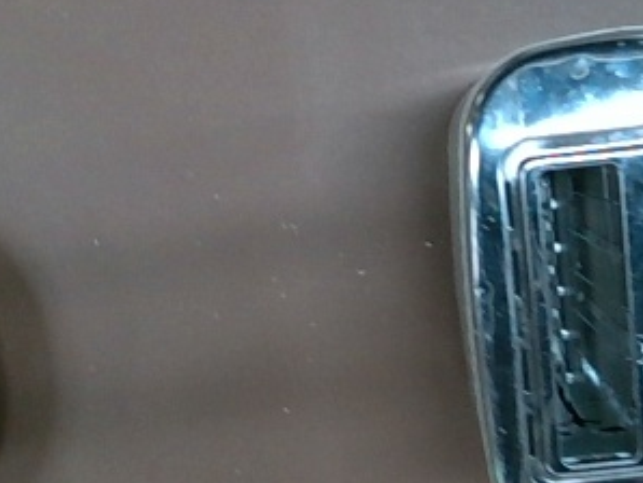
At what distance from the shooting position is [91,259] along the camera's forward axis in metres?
0.585

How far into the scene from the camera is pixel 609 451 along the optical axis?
387 mm

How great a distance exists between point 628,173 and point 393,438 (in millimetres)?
285

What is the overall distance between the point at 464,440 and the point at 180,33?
0.335 metres

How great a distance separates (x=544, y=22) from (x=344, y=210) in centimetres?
17.8

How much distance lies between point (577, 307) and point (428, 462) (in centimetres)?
17.8

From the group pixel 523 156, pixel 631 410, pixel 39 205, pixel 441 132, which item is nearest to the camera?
pixel 523 156

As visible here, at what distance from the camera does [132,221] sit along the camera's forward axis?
57.8cm

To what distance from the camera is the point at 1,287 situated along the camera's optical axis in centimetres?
59.6

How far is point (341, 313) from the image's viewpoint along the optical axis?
569 millimetres

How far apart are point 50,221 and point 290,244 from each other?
0.544ft

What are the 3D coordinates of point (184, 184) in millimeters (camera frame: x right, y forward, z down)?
(-91, 570, -38)

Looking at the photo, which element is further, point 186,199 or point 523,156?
point 186,199

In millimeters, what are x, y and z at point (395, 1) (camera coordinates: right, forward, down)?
(48, 538, -155)

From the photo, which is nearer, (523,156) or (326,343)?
(523,156)

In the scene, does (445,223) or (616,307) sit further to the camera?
(445,223)

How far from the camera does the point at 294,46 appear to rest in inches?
21.64

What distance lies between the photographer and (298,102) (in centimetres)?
55.4

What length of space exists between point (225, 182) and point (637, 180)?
11.37 inches

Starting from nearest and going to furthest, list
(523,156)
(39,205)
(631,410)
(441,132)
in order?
(523,156) → (631,410) → (441,132) → (39,205)

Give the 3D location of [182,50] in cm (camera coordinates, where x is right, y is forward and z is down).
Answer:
(-9.1, 55.8, -12.6)

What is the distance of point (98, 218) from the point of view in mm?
580

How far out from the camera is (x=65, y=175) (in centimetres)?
57.9
